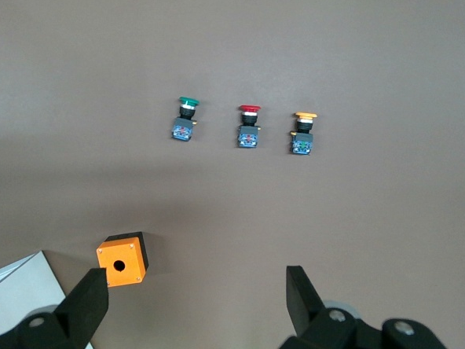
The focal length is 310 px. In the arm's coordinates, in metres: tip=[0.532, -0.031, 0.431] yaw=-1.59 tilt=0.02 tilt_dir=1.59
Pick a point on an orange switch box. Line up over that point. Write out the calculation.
Orange switch box: at (122, 254)
Going straight down, the gripper lands at: (214, 165)
Error right in the image ~ -0.171 m
Error up in the image ~ -0.154 m
Image right, in the arm's axes = (cos(yaw), sin(yaw)) = (cos(-1.59), sin(-1.59)) = (-0.019, -1.000)
Image up, in the arm's axes = (-sin(yaw), cos(yaw)) = (1.000, -0.019)
Move = error right * image right + error up * image up = -0.171 * (-0.019, -1.000) + (-0.154) * (1.000, -0.019) = (-0.151, 0.174) m
Target = tip + move = (0.532, -0.031) + (-0.151, 0.174) = (0.381, 0.143) m
Distance to move = sqrt((-0.151)**2 + 0.174**2) = 0.230 m
Lined up before moving (within 0.02 m)? 0.230 >= 0.02, so no
